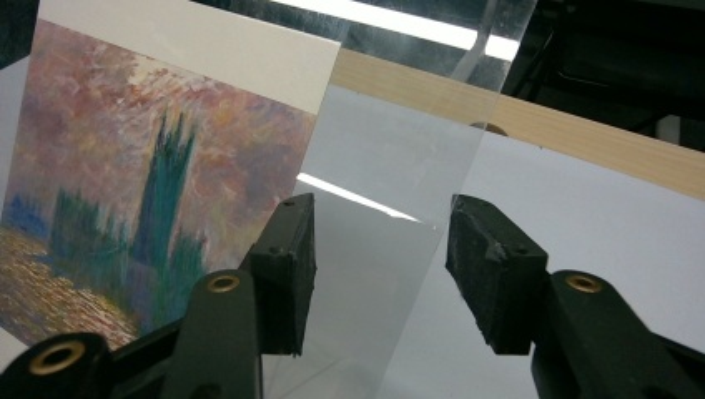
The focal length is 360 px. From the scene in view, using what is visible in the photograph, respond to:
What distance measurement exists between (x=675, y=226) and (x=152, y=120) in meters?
0.39

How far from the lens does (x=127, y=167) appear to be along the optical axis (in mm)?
153

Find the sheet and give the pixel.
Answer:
(391, 158)

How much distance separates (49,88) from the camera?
158 millimetres

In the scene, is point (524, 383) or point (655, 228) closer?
point (524, 383)

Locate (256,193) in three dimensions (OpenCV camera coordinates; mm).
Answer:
(-33, -2, 128)

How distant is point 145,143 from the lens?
149 mm

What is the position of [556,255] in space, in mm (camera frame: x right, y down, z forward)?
(165, 45, 290)

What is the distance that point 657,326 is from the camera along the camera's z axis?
258mm

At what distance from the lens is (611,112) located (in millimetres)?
1316

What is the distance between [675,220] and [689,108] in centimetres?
72.7

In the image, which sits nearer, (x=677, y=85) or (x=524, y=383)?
(x=524, y=383)

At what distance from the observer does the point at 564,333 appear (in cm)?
5.9

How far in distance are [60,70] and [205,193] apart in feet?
0.28

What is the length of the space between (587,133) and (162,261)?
43.4cm

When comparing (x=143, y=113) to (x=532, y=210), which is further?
(x=532, y=210)

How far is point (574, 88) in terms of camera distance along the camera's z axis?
87.2cm

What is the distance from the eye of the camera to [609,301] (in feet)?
0.20
